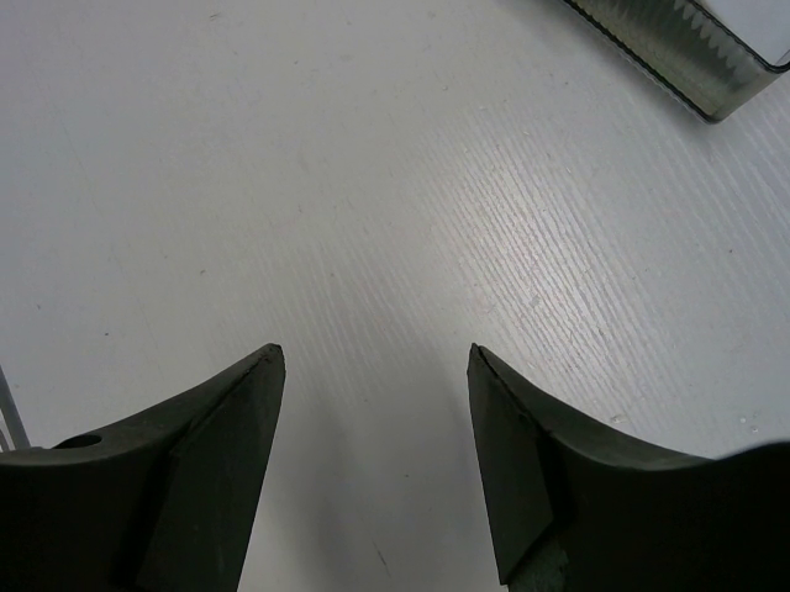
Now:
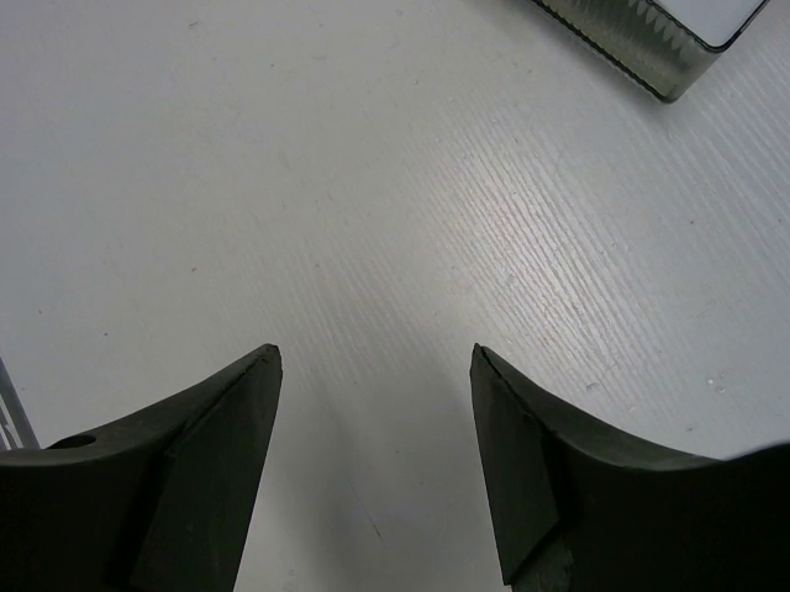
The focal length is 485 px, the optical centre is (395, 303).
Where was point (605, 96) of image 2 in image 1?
[645, 114]
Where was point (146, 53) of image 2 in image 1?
[163, 43]
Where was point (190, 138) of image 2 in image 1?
[205, 134]
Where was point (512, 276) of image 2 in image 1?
[538, 298]
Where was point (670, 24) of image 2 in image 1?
[728, 39]
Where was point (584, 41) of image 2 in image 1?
[625, 54]
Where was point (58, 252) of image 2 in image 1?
[61, 245]
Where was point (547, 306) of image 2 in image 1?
[573, 331]
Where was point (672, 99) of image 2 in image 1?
[717, 119]
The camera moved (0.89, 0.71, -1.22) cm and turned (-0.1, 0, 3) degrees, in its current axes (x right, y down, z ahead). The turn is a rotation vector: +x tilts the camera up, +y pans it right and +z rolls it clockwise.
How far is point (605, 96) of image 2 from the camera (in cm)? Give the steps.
In image 1: (645, 114)
Lens distortion: small
Without the rotation = (645, 114) rotated by (0.1, 0, -3) degrees = (635, 100)
Disparity in x = 635 - 605 = 30 px
Pixels from centre = 635 - 395 = 240 px
Depth = (focal length * move right - pixels from centre * move ahead) / disparity = (485 * 0.89 - 240 * (-1.22)) / 30 = (431.65 - (-292.8)) / 30 = 724.45 / 30 = 24.1 cm
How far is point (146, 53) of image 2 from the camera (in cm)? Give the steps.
In image 1: (163, 43)
Lens distortion: small
Without the rotation = (163, 43) rotated by (0.1, 0, -3) degrees = (149, 54)
Disparity in x = 149 - 146 = 3 px, too small to triangulate
Depth by eye ~ 28.4 cm
